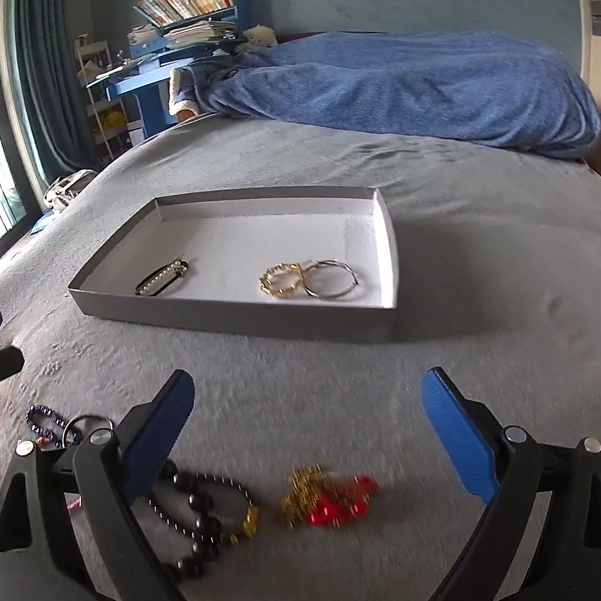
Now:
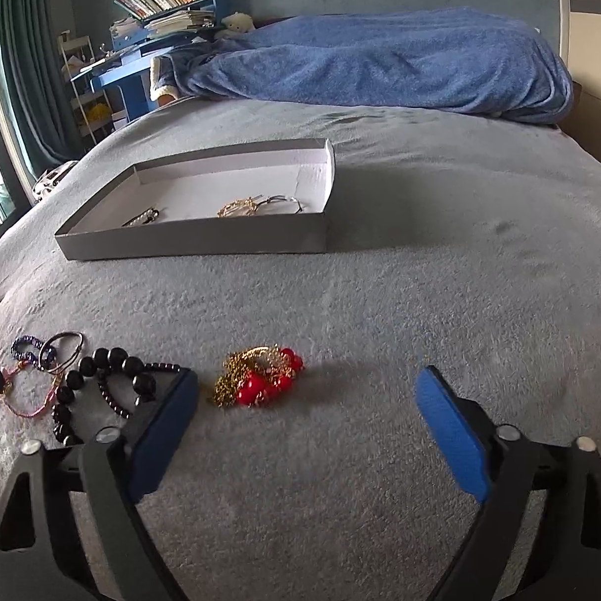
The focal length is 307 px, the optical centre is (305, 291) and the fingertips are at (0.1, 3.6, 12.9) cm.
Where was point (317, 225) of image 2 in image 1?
[385, 319]
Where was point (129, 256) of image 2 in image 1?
[158, 324]
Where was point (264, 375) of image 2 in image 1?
[337, 498]
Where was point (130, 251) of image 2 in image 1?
[160, 320]
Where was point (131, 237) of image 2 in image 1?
[162, 308]
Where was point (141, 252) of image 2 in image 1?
[173, 323]
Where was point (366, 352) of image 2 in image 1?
[437, 467]
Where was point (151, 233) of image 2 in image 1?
[187, 308]
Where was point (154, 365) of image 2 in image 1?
[208, 477]
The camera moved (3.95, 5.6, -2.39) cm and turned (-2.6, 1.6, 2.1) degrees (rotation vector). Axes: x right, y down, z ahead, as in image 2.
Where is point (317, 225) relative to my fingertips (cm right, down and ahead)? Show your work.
Match in image 1: (385, 319)
Lens distortion: small
Without the rotation = (385, 319) rotated by (2.6, -1.6, -2.1) degrees = (376, 302)
Disparity in y = 302 - 225 = 77 px
Pixels from centre = 302 - 291 = 11 px
Depth = (focal length × move down - pixels from centre × move ahead) / disparity = (307 × 5.6 - 11 × (-2.39)) / 77 = (1719.2 - (-26.29)) / 77 = 1745.49 / 77 = 22.7 cm
Right of the camera = (x - centre x) × depth / focal length = (317 - 305) × 22.7 / 307 = 0.9 cm
Down from the camera = (y - centre y) × depth / focal length = (225 - 291) × 22.7 / 307 = -4.9 cm
From the fingertips = (right, down, depth) - fingertips = (0.9, -4.9, 22.7) - (0.1, 3.6, 12.9) = (0.8, -8.5, 9.8) cm
If I closed now, would that point be between the fingertips? no
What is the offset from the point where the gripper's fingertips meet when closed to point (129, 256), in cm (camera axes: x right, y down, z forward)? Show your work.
Match in image 1: (158, 324)
Lens distortion: too large to triangulate
Estimated depth ≈ 25.7 cm
Right of the camera ≈ -16.7 cm
Down from the camera ≈ -3.4 cm
From the fingertips = (right, down, depth) - fingertips = (-16.7, -3.4, 25.7) - (0.1, 3.6, 12.9) = (-16.8, -7.0, 12.8) cm
If I closed now, would that point be between the fingertips? no
